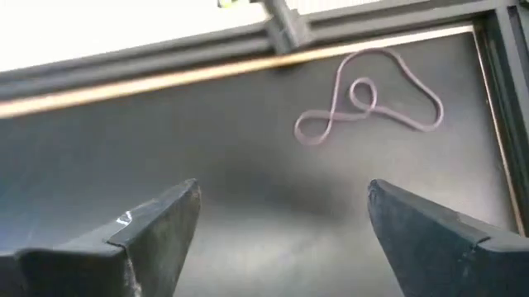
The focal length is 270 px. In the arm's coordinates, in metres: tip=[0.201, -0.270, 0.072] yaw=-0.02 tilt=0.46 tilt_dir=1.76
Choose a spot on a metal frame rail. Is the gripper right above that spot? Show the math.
Metal frame rail: pixel (231, 50)
Where the gripper would land: (291, 184)
Offset right in the image ≈ -0.041 m
Offset up in the image ≈ 0.094 m
Image right, in the arm's axes = (cos(yaw), sin(yaw)) = (cos(-0.02), sin(-0.02)) = (1.000, -0.020)
Image up, in the arm's axes = (-sin(yaw), cos(yaw)) = (0.020, 1.000)
Move = offset right * image right + offset up * image up = -0.041 * (1.000, -0.020) + 0.094 * (0.020, 1.000) = (-0.039, 0.095) m
New position = tip + move = (0.201, -0.270) + (-0.039, 0.095) = (0.162, -0.175) m
Length of the move = sqrt((-0.039)^2 + 0.095^2) = 0.103 m
Lined up (within 0.02 m)? 0.103 >= 0.02, so no
